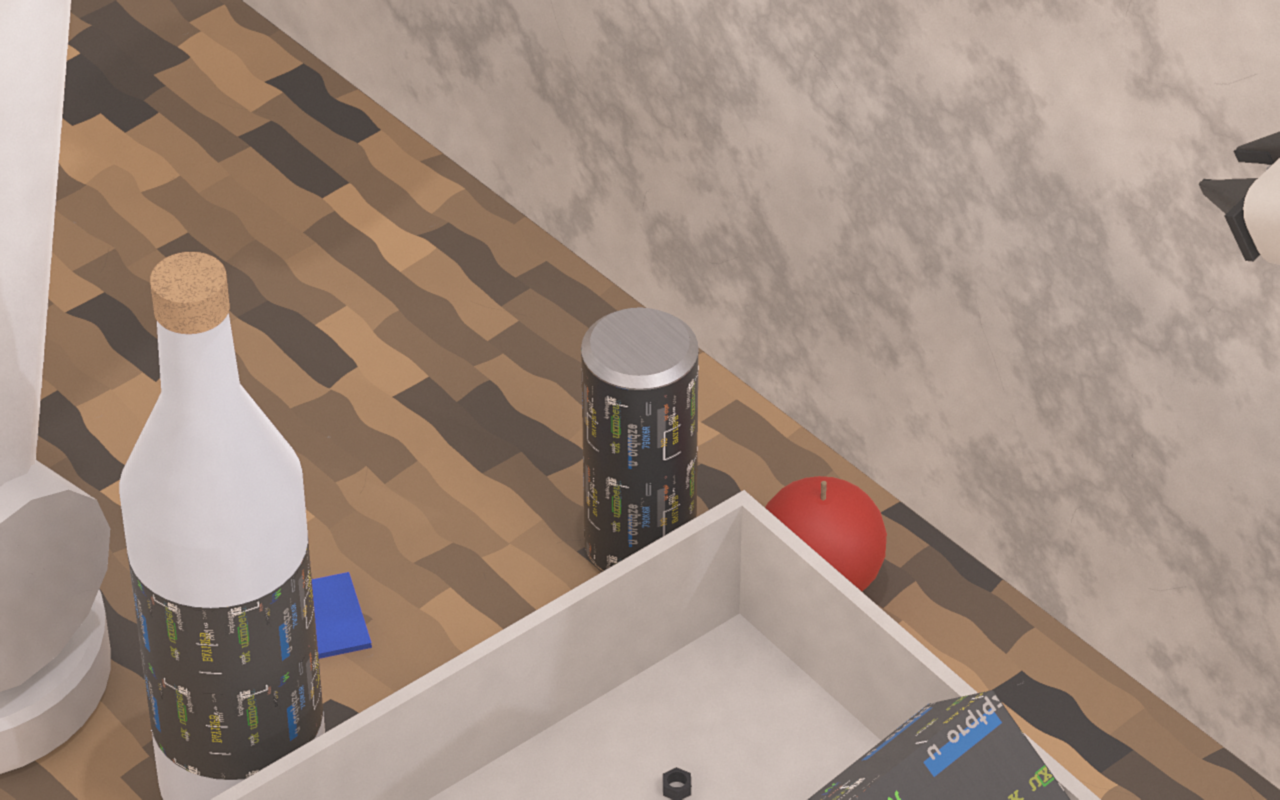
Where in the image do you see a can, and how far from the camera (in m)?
(638, 431), 1.758 m

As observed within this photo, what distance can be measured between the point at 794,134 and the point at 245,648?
0.637 metres

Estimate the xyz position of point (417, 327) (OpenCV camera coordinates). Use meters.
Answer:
(-0.112, -0.036, 1.959)

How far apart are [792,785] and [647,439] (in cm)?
16.9

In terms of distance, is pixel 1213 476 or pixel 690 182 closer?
pixel 1213 476

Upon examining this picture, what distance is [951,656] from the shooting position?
70.80 inches

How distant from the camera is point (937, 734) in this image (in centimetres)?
156.3

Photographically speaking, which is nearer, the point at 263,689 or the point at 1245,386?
the point at 263,689

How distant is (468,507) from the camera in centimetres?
186.8

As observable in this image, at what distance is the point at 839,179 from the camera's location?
84.71 inches

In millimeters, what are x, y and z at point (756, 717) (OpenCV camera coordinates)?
(53, 144, 1768)

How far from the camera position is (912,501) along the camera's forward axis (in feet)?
7.392

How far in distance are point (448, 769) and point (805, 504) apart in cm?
20.8

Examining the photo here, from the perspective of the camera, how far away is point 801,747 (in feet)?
5.757

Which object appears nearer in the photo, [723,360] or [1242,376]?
[1242,376]

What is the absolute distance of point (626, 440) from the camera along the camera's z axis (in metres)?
1.763

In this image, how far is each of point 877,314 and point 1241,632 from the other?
28.1 cm

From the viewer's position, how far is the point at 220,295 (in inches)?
60.47
